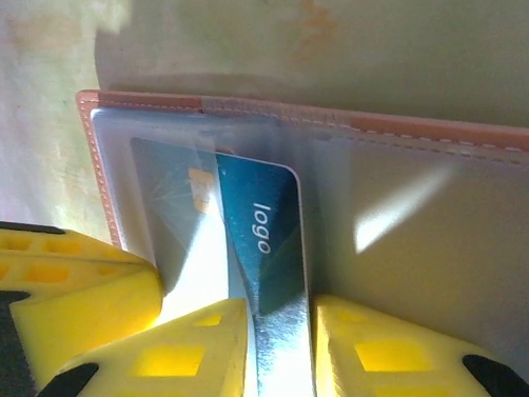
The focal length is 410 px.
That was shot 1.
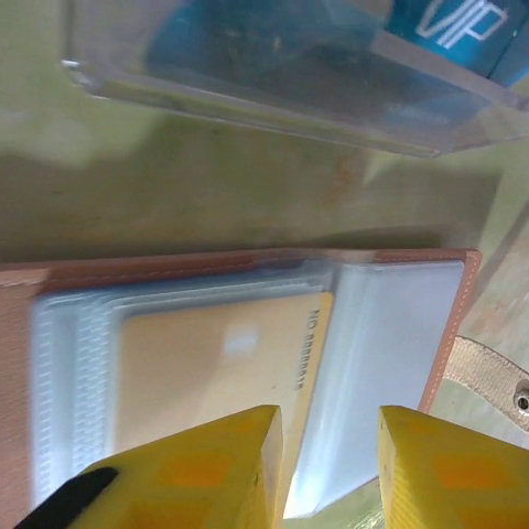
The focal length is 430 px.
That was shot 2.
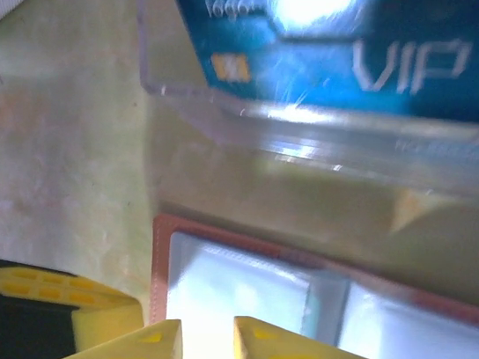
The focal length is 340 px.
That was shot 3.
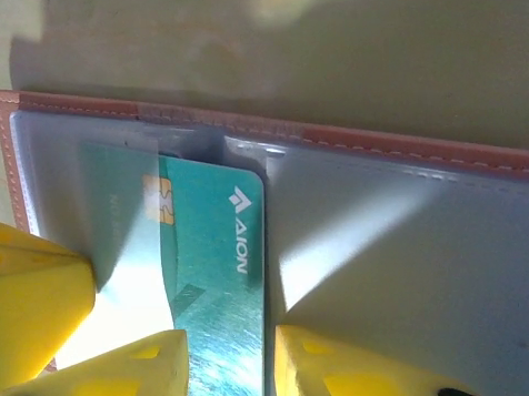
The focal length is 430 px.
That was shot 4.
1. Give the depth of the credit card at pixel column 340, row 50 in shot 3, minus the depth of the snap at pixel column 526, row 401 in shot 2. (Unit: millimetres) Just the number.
-92
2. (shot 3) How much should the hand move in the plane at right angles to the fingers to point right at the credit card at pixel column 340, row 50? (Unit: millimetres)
right 28; up 71
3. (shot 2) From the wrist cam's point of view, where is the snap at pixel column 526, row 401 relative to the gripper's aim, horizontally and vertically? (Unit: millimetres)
right 76; down 54
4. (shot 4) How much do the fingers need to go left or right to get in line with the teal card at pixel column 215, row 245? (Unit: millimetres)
left 4
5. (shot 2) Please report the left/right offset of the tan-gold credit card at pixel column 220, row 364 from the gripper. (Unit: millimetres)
left 25
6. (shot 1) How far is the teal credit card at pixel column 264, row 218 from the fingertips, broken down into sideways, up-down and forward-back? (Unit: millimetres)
left 3; up 26; forward 1
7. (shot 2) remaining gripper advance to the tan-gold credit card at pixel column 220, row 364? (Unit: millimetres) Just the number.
7
